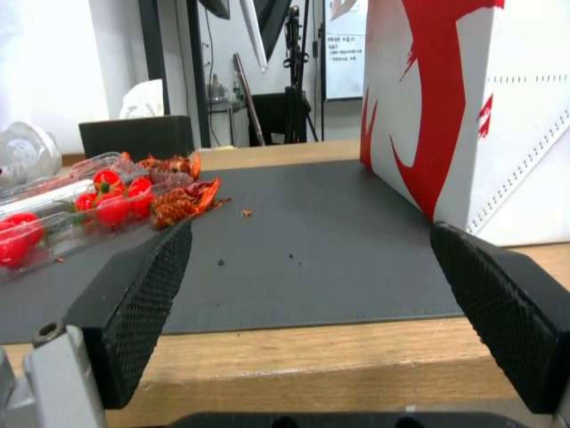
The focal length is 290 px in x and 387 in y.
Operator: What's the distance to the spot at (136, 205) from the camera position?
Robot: Approximately 31.1 centimeters
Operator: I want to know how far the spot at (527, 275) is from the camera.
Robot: Approximately 8.5 centimeters
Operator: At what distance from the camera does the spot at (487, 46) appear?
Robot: Approximately 19.7 centimeters
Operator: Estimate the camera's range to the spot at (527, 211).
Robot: Approximately 22.9 centimeters
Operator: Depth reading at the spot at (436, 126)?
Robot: Approximately 25.4 centimeters
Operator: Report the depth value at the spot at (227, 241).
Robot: Approximately 28.9 centimeters
